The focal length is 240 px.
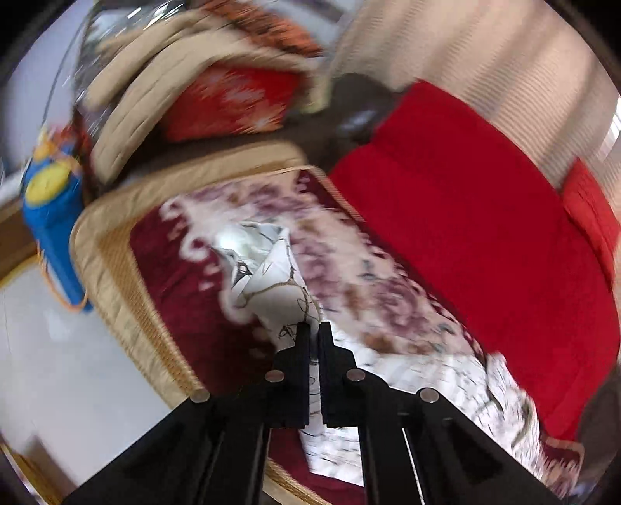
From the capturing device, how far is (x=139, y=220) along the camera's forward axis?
316 millimetres

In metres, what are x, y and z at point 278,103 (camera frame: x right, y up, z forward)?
(-0.066, 0.355, 0.427)

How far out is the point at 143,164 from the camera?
328mm

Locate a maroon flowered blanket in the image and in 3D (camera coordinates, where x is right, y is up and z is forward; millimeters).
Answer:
[174,280], at (-176, -17, 276)

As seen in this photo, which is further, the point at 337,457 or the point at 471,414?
the point at 471,414

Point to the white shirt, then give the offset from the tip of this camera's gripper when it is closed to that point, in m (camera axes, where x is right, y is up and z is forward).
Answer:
(271,280), offset (-0.023, 0.027, 0.011)

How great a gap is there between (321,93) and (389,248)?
49.9cm

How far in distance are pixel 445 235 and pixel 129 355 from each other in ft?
2.218

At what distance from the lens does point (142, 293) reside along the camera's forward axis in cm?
26.3

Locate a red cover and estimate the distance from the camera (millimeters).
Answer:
[466,233], 494 millimeters

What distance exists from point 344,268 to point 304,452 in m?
0.295

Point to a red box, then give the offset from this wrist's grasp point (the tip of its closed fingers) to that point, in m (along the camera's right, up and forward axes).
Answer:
(229,101), offset (-0.147, 0.339, 0.213)

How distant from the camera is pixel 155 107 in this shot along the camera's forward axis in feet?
0.733

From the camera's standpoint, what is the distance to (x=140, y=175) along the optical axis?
0.321 metres

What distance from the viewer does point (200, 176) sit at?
0.394 metres

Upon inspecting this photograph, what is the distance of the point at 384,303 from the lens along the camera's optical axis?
391mm

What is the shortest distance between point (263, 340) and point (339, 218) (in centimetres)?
33.1

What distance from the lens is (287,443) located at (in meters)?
0.207

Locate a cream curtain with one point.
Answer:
(484, 58)

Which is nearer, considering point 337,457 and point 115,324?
point 337,457

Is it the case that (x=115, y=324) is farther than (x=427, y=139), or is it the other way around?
(x=427, y=139)

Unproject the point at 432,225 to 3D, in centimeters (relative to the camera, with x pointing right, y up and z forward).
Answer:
(29.9, 10.1, 51.7)
